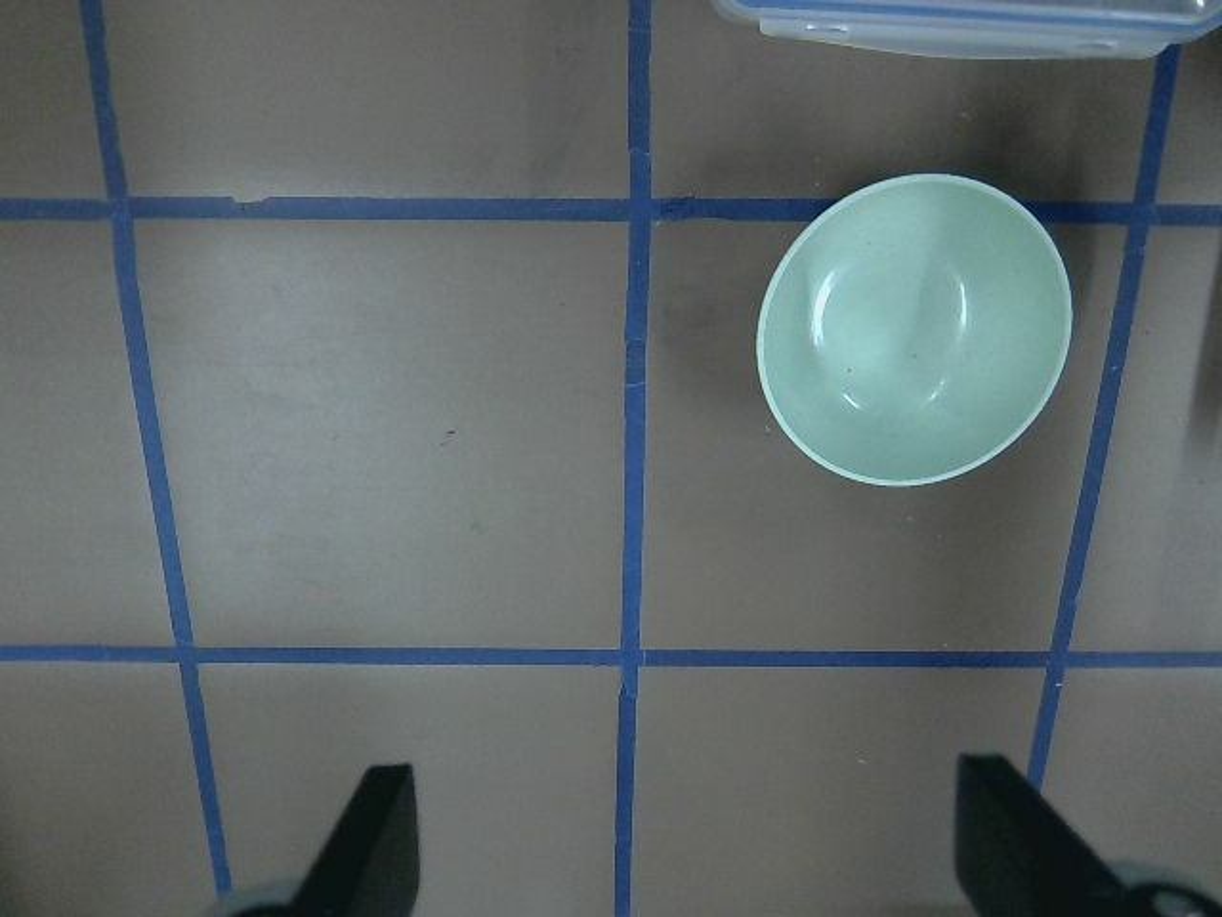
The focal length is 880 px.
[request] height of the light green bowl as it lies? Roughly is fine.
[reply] I'd say 51 mm.
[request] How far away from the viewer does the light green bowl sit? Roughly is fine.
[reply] Roughly 430 mm.
